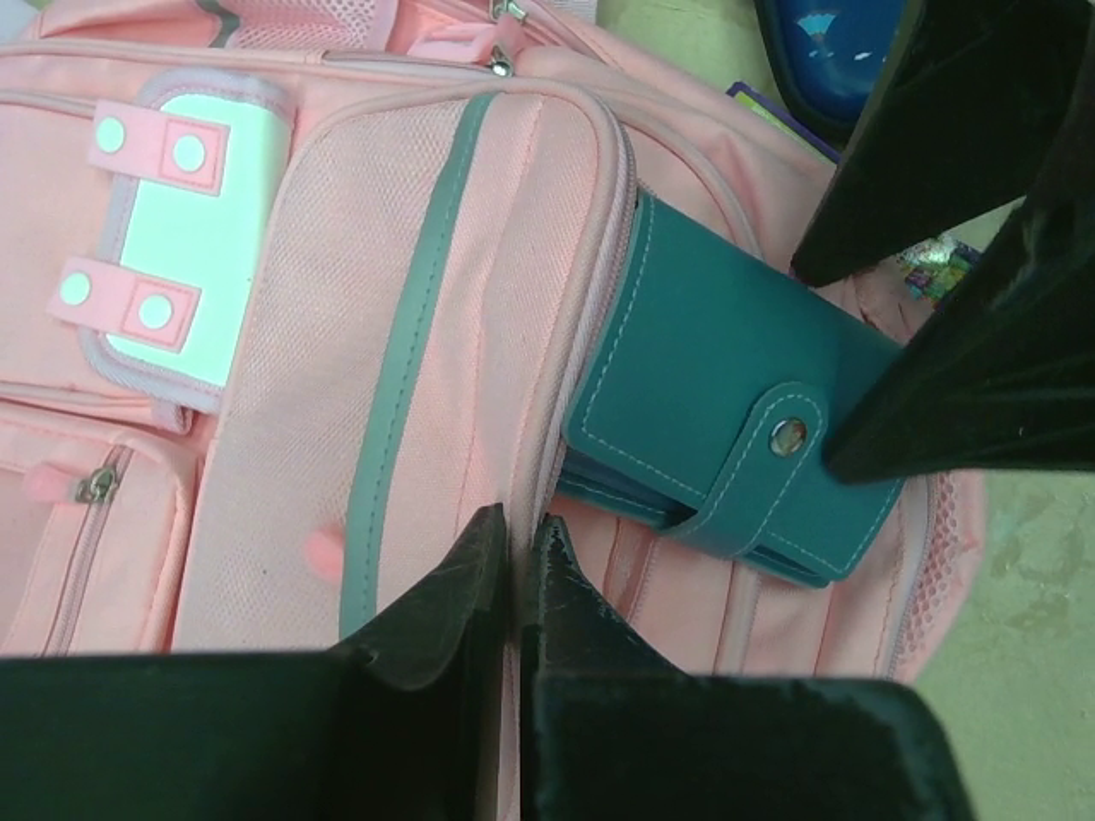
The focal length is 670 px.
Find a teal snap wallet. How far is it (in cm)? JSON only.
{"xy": [724, 372], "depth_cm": 15.3}
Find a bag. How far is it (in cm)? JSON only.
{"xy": [351, 295], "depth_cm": 17.4}
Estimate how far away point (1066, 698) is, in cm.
27.3
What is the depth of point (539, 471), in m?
0.134
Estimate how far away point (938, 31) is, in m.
0.158
